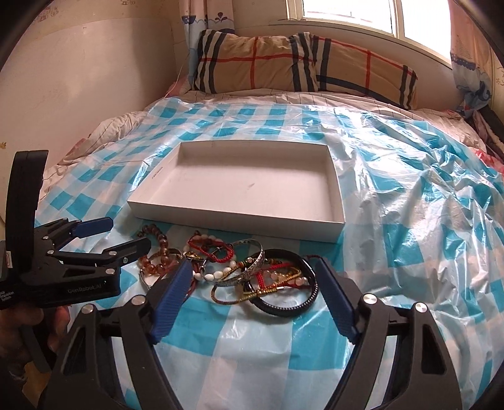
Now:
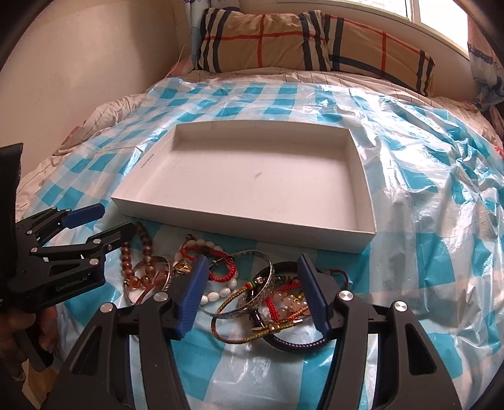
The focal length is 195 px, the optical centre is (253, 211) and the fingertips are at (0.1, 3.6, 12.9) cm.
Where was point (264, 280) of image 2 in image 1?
[253, 260]
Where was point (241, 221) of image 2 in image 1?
[239, 216]
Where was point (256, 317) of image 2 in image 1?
[249, 286]
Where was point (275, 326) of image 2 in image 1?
[262, 291]
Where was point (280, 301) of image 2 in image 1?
[268, 276]
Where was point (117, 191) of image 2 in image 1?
[131, 196]
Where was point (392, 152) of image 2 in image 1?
[366, 162]
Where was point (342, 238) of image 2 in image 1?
[319, 228]
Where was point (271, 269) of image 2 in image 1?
[261, 253]
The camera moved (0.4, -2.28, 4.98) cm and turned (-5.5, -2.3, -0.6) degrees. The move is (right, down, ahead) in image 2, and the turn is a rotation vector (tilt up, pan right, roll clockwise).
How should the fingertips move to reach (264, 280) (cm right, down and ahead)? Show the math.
In image 1: (253, 260)
Lens distortion: small
Without the rotation = (253, 260) rotated by (5.5, 2.3, 0.6) degrees = (260, 241)
Shift in y = 241 - 280 = -39 px
Pixels from centre = 241 - 211 = 30 px
Depth = (focal length × move down - pixels from centre × move ahead) / shift = (195 × (-2.28) - 30 × 4.98) / (-39) = (-444.6 - 149.4) / (-39) = -594 / (-39) = 15.2 cm
Right of the camera ≈ 0.9 cm
Down from the camera ≈ 5.6 cm
From the fingertips = (right, down, depth) - fingertips = (0.9, 5.6, 15.2) - (0.1, 3.6, 12.9) = (0.8, 2.0, 2.3) cm
Between the fingers? no
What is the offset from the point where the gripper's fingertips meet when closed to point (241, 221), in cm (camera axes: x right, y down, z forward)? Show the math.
In image 1: (239, 216)
Lens distortion: small
Without the rotation = (239, 216) rotated by (5.5, 2.3, 0.6) degrees = (247, 197)
Shift in y = 197 - 221 = -24 px
Pixels from centre = 197 - 211 = -14 px
Depth = (focal length × move down - pixels from centre × move ahead) / shift = (195 × (-2.28) - (-14) × 4.98) / (-24) = (-444.6 - (-69.72)) / (-24) = -374.88 / (-24) = 15.6 cm
Right of the camera = (x - centre x) × depth / focal length = (241 - 253) × 15.6 / 195 = -1.0 cm
Down from the camera = (y - centre y) × depth / focal length = (221 - 211) × 15.6 / 195 = 0.8 cm
From the fingertips = (right, down, depth) - fingertips = (-1.0, 0.8, 15.6) - (0.1, 3.6, 12.9) = (-1.1, -2.8, 2.7) cm
Between the fingers? no
